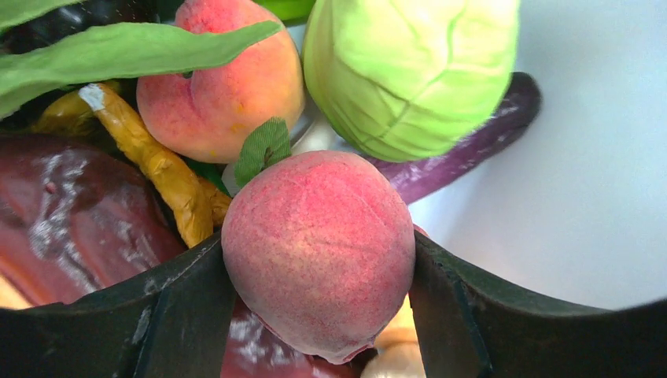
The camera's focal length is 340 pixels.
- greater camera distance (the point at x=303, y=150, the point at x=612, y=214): the point at x=303, y=150
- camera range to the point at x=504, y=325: 6.3 cm
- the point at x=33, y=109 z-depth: 14.5 cm
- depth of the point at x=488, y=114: 13.4 cm
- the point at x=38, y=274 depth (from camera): 13.7 cm
